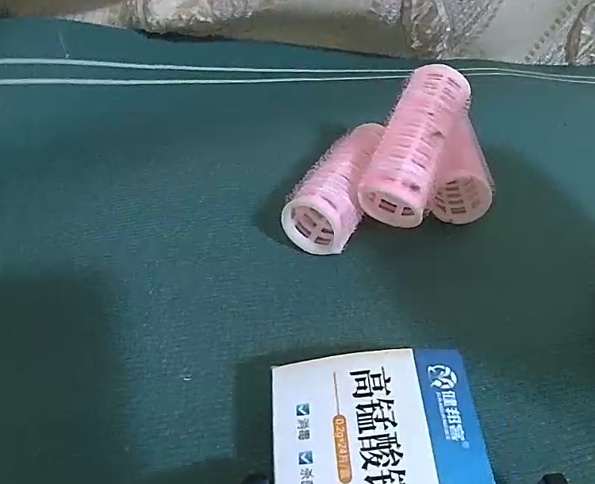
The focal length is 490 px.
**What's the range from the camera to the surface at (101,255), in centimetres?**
Depth: 19.9cm.

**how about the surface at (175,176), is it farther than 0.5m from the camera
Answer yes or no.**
no

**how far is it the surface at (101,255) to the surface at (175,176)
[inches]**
They're about 2.3in apart.

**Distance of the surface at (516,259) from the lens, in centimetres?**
Roughly 18.3cm.

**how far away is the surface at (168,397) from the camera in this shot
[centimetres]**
Depth: 14.3cm.

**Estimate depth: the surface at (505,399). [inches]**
It's about 5.2in away.

